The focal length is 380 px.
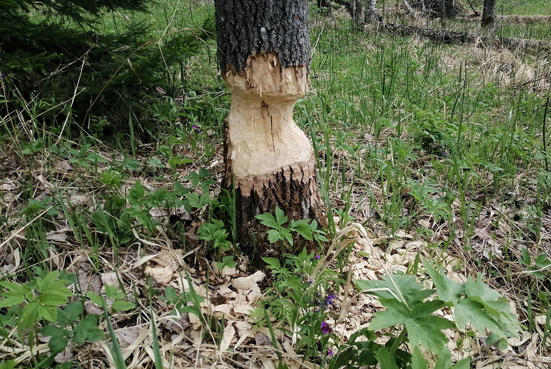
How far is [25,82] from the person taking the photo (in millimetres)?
2449

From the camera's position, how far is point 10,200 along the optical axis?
195 cm

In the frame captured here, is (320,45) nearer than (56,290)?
No

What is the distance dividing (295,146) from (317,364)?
3.15ft

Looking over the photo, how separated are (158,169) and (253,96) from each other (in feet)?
3.44

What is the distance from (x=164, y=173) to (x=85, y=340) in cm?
130

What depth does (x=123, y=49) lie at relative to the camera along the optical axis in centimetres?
263

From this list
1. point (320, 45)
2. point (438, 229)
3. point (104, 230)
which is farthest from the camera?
point (320, 45)

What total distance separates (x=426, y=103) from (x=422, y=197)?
6.23 feet

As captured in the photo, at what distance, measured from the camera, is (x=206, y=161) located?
8.14ft

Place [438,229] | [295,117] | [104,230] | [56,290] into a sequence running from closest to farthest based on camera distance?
[56,290] < [104,230] < [438,229] < [295,117]

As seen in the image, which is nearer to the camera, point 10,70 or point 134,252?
point 134,252

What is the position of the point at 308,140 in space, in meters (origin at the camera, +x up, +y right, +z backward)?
(0.22, 0.17, -1.95)

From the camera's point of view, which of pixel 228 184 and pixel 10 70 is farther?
pixel 10 70

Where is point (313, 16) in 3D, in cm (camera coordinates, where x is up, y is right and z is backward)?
(379, 87, -866)

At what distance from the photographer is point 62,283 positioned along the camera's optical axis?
50.1 inches

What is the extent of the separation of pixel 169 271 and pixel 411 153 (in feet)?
6.41

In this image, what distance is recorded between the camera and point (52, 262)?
167cm

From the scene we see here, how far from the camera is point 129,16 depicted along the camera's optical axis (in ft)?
20.4

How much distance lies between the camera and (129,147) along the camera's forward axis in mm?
2629

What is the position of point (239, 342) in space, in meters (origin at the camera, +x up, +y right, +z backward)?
(-0.62, -0.14, -1.50)

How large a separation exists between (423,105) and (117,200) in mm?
2789

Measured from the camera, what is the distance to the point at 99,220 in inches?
67.8
